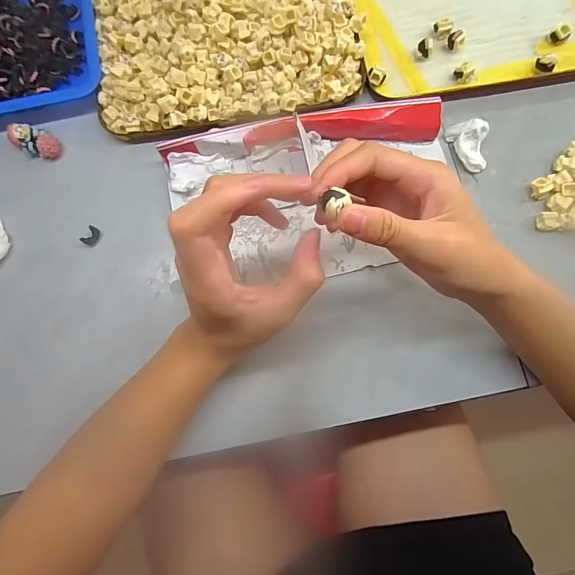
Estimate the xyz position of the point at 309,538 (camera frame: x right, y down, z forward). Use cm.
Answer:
(2.3, 27.2, 44.4)

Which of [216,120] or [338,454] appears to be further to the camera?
[338,454]

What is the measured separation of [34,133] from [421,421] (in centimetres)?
49.2

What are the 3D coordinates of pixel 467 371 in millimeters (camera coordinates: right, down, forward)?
(138, 62, 298)

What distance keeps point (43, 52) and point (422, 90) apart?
0.350 meters

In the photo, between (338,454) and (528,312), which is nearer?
(528,312)

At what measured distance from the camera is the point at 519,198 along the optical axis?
310 mm

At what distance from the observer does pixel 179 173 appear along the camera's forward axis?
0.992 ft

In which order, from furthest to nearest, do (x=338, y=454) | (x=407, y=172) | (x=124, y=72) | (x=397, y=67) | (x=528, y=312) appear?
(x=338, y=454) > (x=397, y=67) > (x=124, y=72) > (x=528, y=312) > (x=407, y=172)

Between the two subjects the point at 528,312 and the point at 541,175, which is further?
the point at 541,175

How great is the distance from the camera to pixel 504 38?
320 mm

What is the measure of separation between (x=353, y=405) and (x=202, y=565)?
0.259 meters

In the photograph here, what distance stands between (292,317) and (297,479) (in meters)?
0.323

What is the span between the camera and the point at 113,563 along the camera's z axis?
435mm

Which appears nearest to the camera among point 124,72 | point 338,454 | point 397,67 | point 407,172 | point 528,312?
point 407,172

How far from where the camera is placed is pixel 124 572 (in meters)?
0.439

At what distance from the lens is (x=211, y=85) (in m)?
0.301

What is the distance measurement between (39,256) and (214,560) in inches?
13.69

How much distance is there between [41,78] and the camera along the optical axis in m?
0.307

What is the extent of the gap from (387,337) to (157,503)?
0.286m

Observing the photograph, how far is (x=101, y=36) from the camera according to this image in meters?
0.303

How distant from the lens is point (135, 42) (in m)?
0.302

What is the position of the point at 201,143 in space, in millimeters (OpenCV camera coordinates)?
(-71, -121, 292)
